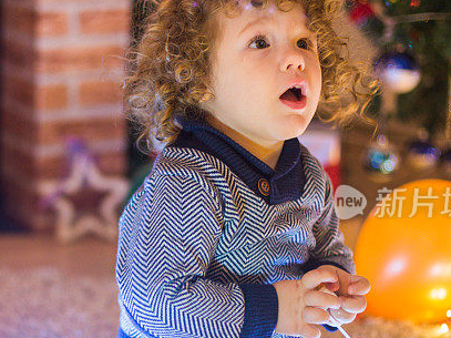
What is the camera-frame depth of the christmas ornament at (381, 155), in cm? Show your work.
Edge pixels: (366, 172), (392, 145)
True size parallel to the image plane ≈ 7.3 cm
Size in pixels = √((392 - 366)² + (172 - 145)²) = 37 px
Focal length ≈ 910 px
Distance from the camera = focal length × true size / size in pixels = 910 × 7.3 / 37 = 179.5 cm
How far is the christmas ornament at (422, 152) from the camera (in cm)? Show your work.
Edge pixels: (422, 129), (422, 169)
True size parallel to the image plane ≈ 7.9 cm
Size in pixels = 169 - 129 = 40 px
Distance from the camera = focal length × true size / size in pixels = 910 × 7.9 / 40 = 179.7 cm
